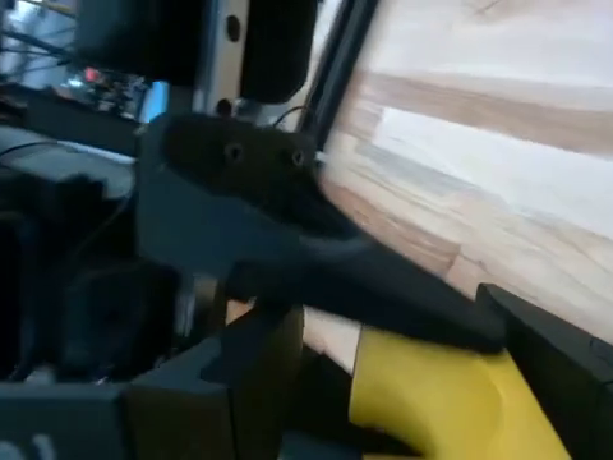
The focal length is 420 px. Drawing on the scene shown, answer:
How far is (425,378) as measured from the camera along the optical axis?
0.082 meters

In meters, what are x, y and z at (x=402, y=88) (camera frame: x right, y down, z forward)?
(0.109, -0.157, 0.455)

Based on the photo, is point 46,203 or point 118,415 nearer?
point 118,415

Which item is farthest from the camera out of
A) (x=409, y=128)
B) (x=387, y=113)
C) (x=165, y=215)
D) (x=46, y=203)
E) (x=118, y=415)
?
(x=387, y=113)

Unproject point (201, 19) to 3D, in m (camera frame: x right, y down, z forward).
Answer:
(-0.027, -0.055, 0.112)

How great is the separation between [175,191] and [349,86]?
524mm

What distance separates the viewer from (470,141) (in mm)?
347

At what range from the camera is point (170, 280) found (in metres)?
0.125

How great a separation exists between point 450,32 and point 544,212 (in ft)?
0.757

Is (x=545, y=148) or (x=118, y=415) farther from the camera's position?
(x=545, y=148)

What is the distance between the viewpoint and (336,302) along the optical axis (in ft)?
0.289

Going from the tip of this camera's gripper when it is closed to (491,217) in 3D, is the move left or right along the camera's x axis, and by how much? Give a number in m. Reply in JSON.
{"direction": "right", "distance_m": 0.122}

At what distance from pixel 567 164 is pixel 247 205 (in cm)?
25.8

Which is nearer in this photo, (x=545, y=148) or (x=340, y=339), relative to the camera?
(x=545, y=148)

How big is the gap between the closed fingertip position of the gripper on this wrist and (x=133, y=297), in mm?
74

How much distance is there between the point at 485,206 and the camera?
0.317 meters

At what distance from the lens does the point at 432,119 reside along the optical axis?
1.307 ft

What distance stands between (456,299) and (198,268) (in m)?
0.059

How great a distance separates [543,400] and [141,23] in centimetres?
11.7

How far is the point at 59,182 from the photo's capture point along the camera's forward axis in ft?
0.395

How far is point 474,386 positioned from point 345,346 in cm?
37.5

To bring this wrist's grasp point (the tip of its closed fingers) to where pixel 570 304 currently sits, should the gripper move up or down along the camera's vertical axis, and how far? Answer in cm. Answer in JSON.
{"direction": "down", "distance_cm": 2.7}

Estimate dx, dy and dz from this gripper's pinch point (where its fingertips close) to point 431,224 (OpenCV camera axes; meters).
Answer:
(0.092, -0.025, 0.260)

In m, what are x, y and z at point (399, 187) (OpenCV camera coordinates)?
(0.097, -0.044, 0.422)

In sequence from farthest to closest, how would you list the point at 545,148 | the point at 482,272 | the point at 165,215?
the point at 482,272, the point at 545,148, the point at 165,215

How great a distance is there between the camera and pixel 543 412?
6.9cm

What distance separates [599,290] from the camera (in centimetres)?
22.8
